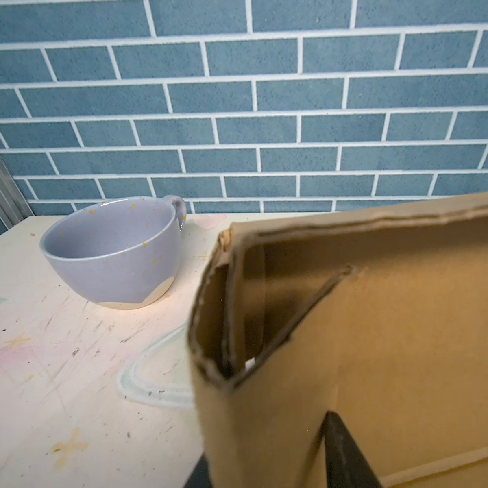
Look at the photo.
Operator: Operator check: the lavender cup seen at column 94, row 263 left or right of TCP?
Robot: left
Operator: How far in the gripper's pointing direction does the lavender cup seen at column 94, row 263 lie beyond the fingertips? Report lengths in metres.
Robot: 0.141
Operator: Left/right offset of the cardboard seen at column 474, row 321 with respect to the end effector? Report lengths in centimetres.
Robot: right: 7.0
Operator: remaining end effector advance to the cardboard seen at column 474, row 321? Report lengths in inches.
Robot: 0.6
